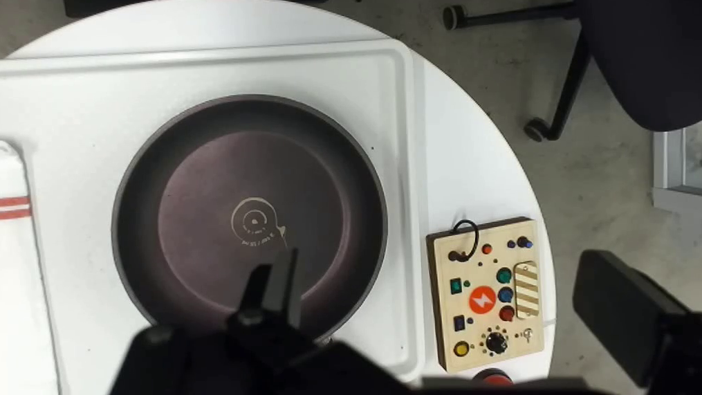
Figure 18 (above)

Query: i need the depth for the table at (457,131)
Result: 0.655 m
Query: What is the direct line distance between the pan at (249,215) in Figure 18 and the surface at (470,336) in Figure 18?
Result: 0.330 m
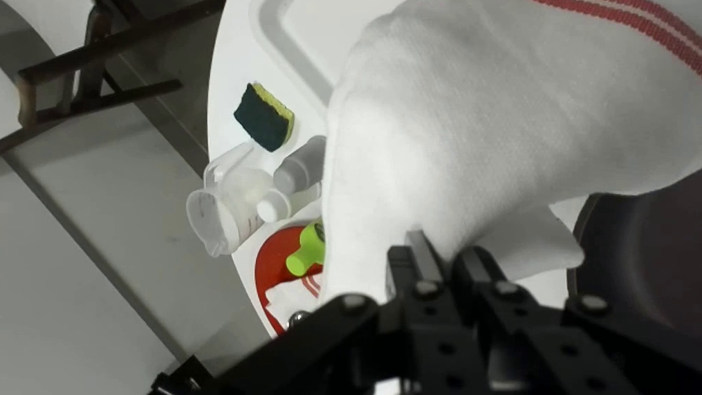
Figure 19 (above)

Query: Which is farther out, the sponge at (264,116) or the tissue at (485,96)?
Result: The sponge
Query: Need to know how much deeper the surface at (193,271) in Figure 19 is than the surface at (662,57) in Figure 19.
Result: 1.438 m
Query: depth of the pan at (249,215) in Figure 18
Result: 0.613 m
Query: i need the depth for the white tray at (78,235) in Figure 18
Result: 0.587 m
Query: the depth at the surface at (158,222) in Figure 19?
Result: 1.634 m
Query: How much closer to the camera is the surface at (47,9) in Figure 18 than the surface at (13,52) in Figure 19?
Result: 0.517 m
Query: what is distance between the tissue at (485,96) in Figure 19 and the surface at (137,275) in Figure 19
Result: 1.521 m
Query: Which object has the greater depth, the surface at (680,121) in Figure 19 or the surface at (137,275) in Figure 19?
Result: The surface at (137,275) in Figure 19
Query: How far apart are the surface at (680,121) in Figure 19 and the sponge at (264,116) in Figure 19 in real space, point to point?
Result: 0.439 m
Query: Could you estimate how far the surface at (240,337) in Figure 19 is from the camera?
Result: 1.573 m
